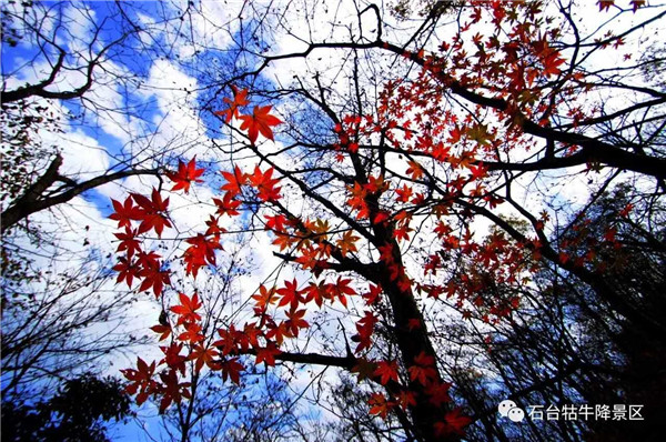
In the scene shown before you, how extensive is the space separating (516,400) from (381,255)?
2322 mm

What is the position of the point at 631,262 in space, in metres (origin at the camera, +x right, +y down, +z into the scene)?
(4.36, 0.61, 4.28)

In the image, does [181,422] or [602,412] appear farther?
[181,422]

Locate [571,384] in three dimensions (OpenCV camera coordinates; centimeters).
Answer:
(145, 100, 178)

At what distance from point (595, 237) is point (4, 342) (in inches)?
416

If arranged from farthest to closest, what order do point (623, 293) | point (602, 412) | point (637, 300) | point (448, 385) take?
point (637, 300)
point (623, 293)
point (448, 385)
point (602, 412)

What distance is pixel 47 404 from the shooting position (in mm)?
6238

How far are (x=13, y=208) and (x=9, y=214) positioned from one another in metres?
0.20

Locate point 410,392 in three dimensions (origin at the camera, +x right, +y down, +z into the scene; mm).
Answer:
(786, 1748, 2982)

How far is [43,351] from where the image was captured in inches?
224

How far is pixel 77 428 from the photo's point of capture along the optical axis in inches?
264

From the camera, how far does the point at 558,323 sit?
198 cm

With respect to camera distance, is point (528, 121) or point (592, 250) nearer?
point (528, 121)

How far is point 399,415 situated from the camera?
7.13 feet

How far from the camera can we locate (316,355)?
389cm

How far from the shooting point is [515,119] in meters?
2.60

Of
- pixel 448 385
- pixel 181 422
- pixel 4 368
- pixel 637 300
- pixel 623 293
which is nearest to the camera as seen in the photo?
pixel 448 385

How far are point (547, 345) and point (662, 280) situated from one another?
12.5 feet

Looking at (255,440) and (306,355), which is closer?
(306,355)

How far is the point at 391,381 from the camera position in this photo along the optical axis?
117 inches

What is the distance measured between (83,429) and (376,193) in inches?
344

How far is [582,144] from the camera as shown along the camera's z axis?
8.66 feet

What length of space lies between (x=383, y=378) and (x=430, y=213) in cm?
156
